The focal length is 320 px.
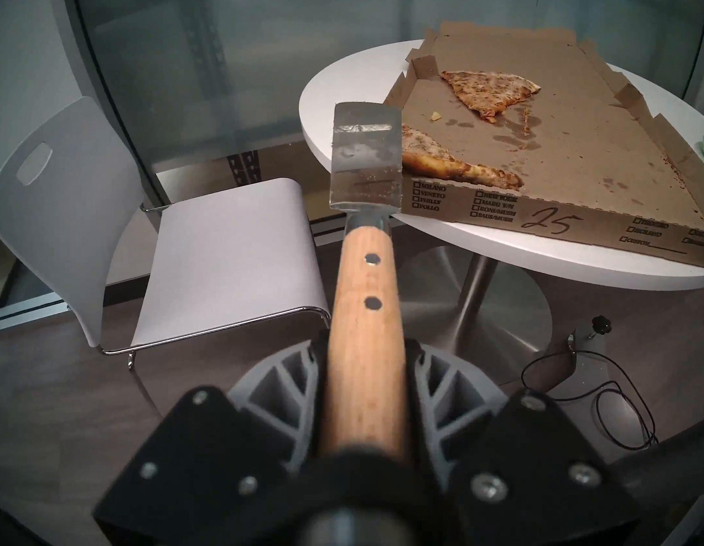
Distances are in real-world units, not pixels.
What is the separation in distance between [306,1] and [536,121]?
708 millimetres

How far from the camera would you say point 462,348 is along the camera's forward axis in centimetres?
99.3

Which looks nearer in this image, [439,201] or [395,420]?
[395,420]

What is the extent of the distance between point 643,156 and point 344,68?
577 mm

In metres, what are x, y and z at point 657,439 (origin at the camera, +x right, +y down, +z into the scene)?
(0.829, 0.472, 0.663)

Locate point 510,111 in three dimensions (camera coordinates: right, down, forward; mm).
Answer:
(249, -253, 451)

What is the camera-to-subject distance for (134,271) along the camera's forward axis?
1136mm

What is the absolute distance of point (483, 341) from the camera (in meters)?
1.001

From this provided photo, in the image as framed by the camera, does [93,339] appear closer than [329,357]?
No

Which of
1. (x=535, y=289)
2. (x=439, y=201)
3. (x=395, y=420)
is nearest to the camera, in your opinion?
(x=395, y=420)

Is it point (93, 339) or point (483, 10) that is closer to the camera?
point (93, 339)

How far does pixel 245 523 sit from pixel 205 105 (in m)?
1.060

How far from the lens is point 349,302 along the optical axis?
0.124 metres

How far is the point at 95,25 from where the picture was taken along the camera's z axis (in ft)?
1.967

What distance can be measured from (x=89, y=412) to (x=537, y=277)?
1684mm

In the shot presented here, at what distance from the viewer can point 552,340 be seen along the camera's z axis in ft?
3.239

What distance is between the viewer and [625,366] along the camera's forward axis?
0.890m

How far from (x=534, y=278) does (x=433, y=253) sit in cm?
40.7

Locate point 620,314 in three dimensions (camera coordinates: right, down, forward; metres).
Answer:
(0.989, 0.162, 1.021)

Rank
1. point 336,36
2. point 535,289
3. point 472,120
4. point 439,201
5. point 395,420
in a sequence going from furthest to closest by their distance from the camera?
point 535,289
point 336,36
point 472,120
point 439,201
point 395,420

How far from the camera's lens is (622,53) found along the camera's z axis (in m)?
1.014

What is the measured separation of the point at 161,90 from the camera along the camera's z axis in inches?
31.24

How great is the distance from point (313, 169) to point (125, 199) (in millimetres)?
687
